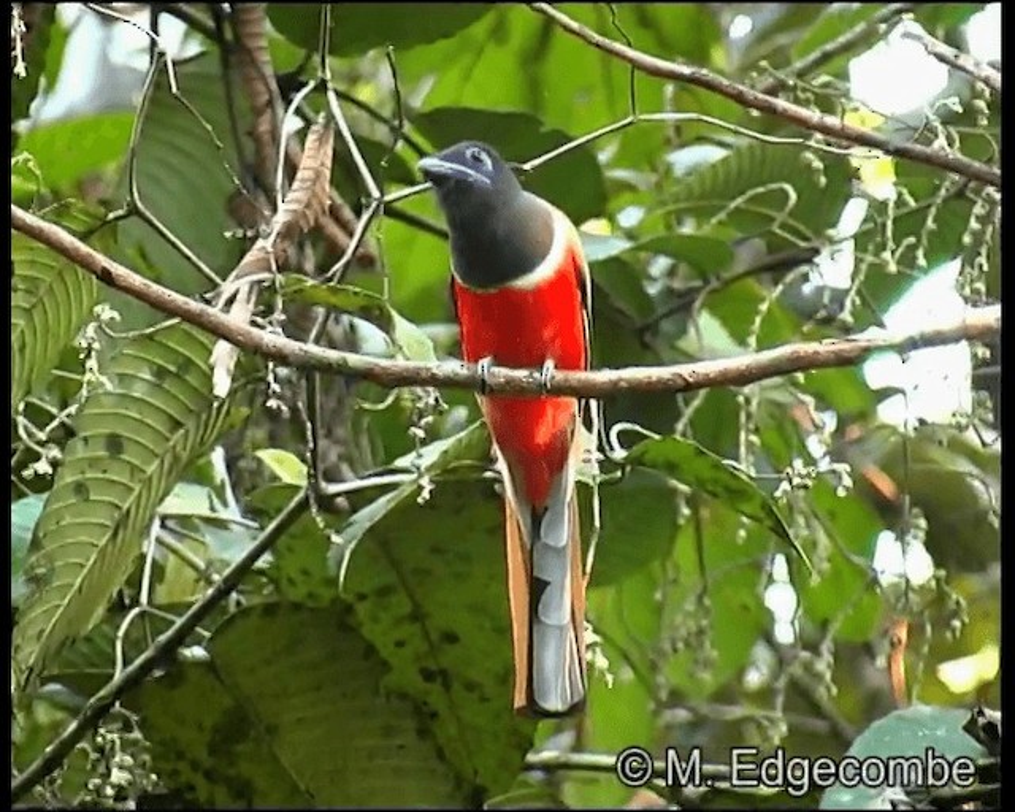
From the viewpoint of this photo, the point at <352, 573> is 1.39 m away.
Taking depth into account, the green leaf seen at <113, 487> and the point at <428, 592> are 0.18 m apart.
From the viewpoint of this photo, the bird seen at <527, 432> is 1.30 m away.
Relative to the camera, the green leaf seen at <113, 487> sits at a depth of 1.34 m.
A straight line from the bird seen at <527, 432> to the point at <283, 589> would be 0.19 m long.
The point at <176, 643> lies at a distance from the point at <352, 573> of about 0.10 m.
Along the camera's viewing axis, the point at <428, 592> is 1.39 m out.
